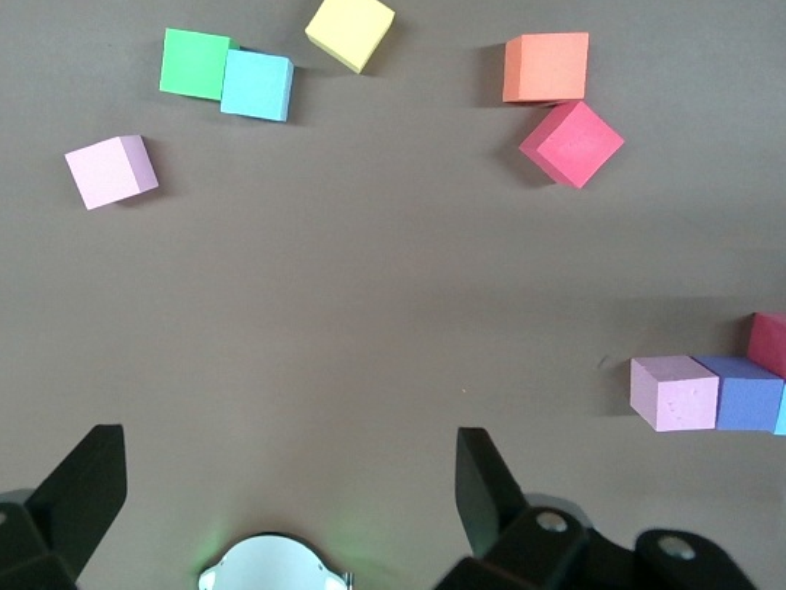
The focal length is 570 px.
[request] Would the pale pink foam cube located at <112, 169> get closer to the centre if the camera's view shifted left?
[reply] yes
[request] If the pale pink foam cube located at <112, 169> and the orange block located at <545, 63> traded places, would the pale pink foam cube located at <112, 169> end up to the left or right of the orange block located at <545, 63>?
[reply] right
